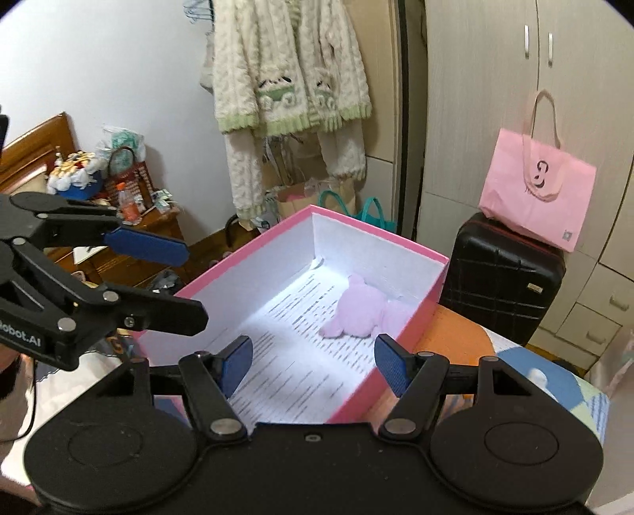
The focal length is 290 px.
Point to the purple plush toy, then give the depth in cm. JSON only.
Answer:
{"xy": [363, 313], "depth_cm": 35.5}

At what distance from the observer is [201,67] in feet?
3.567

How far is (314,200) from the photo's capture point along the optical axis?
3.615ft

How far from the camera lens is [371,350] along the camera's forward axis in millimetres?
346

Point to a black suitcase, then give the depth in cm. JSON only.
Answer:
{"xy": [501, 273], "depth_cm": 70.2}

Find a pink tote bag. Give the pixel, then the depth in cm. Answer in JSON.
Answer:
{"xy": [537, 189], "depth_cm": 59.9}

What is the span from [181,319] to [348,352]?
10.04 inches

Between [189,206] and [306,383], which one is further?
[189,206]

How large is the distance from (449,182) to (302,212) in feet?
2.408

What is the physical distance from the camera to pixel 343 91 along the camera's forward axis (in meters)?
0.893

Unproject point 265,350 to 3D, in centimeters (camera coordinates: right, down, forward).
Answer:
(-5.7, 9.4, 35.8)

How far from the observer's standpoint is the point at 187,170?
4.392 ft

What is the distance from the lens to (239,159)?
0.912 m

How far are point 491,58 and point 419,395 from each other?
37.11 inches

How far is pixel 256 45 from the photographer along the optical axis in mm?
668

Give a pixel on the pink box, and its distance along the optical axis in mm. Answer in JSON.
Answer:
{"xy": [430, 293], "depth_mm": 276}

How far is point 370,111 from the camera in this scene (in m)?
0.945

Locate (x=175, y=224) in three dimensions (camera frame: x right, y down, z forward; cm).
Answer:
(-53.9, -20.1, 107.5)

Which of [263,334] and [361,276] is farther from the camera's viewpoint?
[361,276]

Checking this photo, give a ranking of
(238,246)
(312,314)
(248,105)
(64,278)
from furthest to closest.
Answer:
1. (238,246)
2. (248,105)
3. (312,314)
4. (64,278)

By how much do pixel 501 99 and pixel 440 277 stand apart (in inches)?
28.91
